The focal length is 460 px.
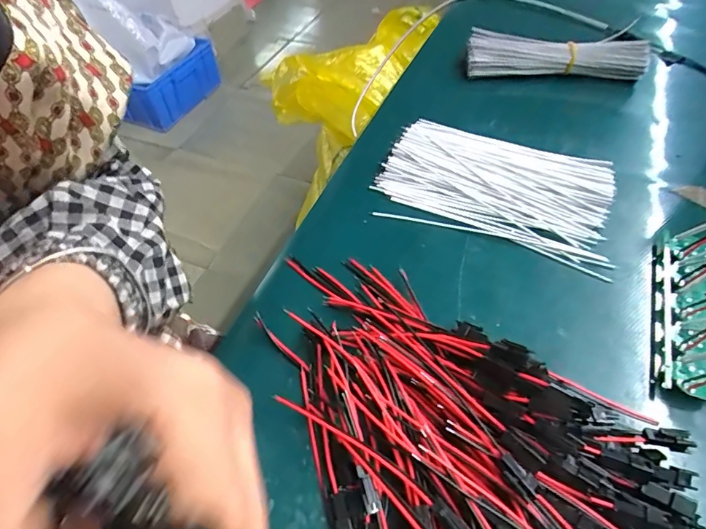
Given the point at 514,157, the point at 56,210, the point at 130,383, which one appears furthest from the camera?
the point at 514,157

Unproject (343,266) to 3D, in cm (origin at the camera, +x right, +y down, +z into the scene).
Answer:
(-0.6, 0.1, 28.2)

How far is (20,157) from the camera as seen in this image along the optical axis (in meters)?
0.216

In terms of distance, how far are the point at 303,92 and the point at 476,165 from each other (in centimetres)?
55.7

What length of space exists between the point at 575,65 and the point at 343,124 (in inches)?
16.55

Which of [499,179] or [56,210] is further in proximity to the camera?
[499,179]

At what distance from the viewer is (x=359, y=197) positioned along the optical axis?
0.315 meters

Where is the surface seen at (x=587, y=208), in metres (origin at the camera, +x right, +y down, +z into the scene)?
(0.147, -0.036, 0.290)

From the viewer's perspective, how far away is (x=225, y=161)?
1635 mm

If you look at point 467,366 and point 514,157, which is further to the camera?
point 514,157

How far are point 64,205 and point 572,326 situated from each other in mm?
273

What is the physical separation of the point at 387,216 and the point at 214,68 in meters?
1.574

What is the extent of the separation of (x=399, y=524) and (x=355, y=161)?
0.750 feet

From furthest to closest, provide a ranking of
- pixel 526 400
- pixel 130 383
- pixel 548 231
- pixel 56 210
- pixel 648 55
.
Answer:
pixel 648 55, pixel 548 231, pixel 56 210, pixel 526 400, pixel 130 383

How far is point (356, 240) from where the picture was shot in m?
0.294

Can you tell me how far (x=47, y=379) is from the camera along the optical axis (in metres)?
0.123

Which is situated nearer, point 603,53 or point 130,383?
point 130,383

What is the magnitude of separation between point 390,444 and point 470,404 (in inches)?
1.51

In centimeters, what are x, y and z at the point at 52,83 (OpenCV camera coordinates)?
(-13.8, -8.3, 21.2)

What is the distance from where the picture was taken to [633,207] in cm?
30.0

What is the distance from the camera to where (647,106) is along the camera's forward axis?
35.1 centimetres

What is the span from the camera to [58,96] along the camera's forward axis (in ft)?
0.712

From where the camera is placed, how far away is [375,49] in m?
0.832
